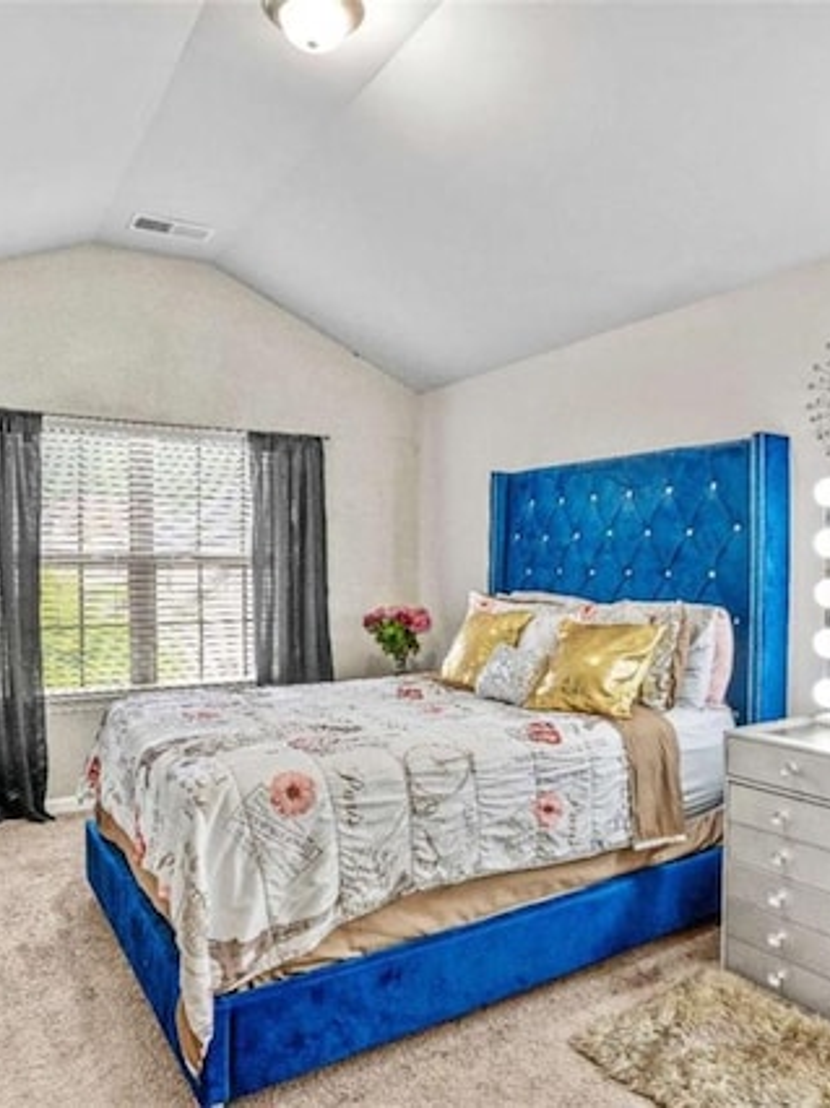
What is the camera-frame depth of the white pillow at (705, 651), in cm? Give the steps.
Opposite edges: (713, 606), (701, 708)
Physical size parallel to the image plane ≈ 38.4 cm
Size in pixels = √((713 − 701)² + (708 − 606)²) = 103 px
Focal length ≈ 850 px
Distance = focal length × physical size ÷ size in pixels = 850 × 38.4 ÷ 103 = 316.9 cm
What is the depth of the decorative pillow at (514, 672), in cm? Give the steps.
Opposite edges: (519, 647), (500, 703)
Physical size parallel to the image plane ≈ 23.2 cm
Size in pixels = √((519 − 500)² + (703 − 647)²) = 59 px
Distance = focal length × physical size ÷ size in pixels = 850 × 23.2 ÷ 59 = 334.2 cm
